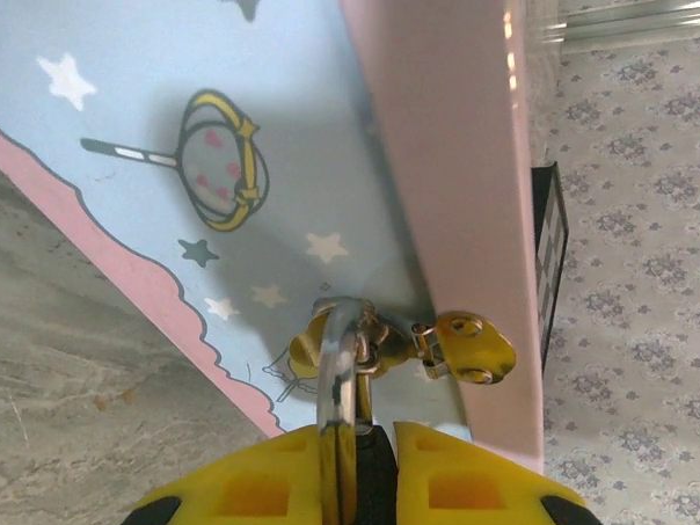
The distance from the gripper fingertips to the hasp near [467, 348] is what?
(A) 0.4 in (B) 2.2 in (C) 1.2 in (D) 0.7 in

(C) 1.2 in

